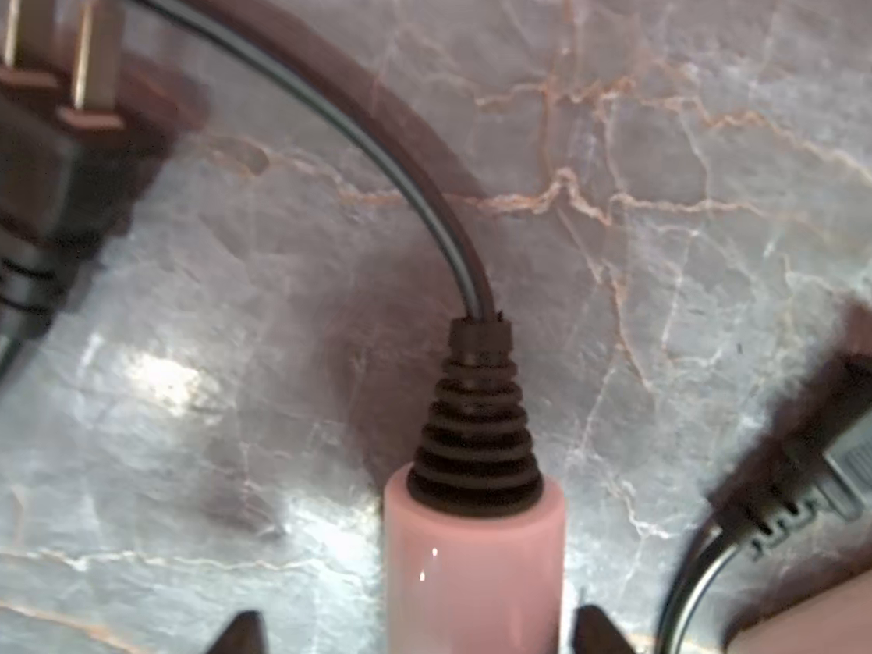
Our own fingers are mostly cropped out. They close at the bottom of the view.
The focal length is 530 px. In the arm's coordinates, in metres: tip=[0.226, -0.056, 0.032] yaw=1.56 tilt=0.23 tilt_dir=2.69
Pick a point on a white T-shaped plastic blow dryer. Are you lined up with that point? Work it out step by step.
White T-shaped plastic blow dryer: pixel (473, 585)
Going straight down, the gripper lands at: (418, 635)
Error right in the image: about 0.009 m
Error up in the image: about 0.015 m
Image right, in the arm's axes = (cos(yaw), sin(yaw)) = (cos(1.56), sin(1.56)) = (0.011, 1.000)
Image up, in the arm's axes = (-sin(yaw), cos(yaw)) = (-1.000, 0.011)
Move = error right * image right + error up * image up = 0.009 * (0.011, 1.000) + 0.015 * (-1.000, 0.011) = (-0.015, 0.009) m
New position = tip + move = (0.226, -0.056) + (-0.015, 0.009) = (0.211, -0.047) m
Length of the move = sqrt((-0.015)^2 + 0.009^2) = 0.017 m
Lined up (within 0.02 m)? 0.017 < 0.02, so yes
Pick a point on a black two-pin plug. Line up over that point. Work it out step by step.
Black two-pin plug: pixel (40, 140)
Going straight down, the gripper lands at: (418, 635)
Error right in the image: about -0.054 m
Error up in the image: about 0.079 m
Image right, in the arm's axes = (cos(yaw), sin(yaw)) = (cos(1.56), sin(1.56)) = (0.011, 1.000)
Image up, in the arm's axes = (-sin(yaw), cos(yaw)) = (-1.000, 0.011)
Move = error right * image right + error up * image up = -0.054 * (0.011, 1.000) + 0.079 * (-1.000, 0.011) = (-0.080, -0.053) m
New position = tip + move = (0.226, -0.056) + (-0.080, -0.053) = (0.146, -0.109) m
Length of the move = sqrt((-0.080)^2 + (-0.053)^2) = 0.096 m
Lined up already (within 0.02 m)? 0.096 >= 0.02, so no
